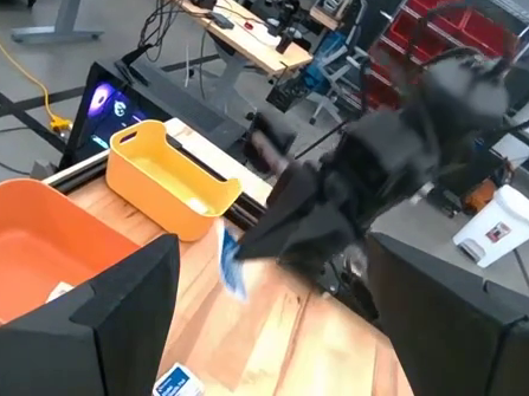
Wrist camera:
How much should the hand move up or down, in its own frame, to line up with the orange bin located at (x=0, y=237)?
Down by 15.1 centimetres

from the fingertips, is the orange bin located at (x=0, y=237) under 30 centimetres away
No

